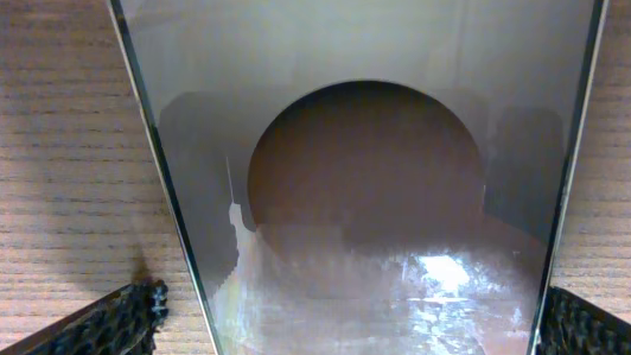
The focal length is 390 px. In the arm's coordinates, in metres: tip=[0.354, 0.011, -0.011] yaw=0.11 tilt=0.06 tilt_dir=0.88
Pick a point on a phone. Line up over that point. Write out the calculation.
Phone: at (359, 86)
Where the gripper would land: (350, 308)
Error right in the picture ≈ 0.001 m
Error up in the picture ≈ 0.054 m
Picture right, in the arm's axes = (cos(yaw), sin(yaw)) = (cos(0.11), sin(0.11)) = (0.994, 0.110)
Picture up, in the arm's axes = (-sin(yaw), cos(yaw)) = (-0.110, 0.994)
Move = error right * picture right + error up * picture up = 0.001 * (0.994, 0.110) + 0.054 * (-0.110, 0.994) = (-0.005, 0.054) m
Target = tip + move = (0.354, 0.011) + (-0.005, 0.054) = (0.349, 0.065) m
Distance to move = sqrt((-0.005)^2 + 0.054^2) = 0.054 m
Already lined up (within 0.02 m)? 0.054 >= 0.02, so no
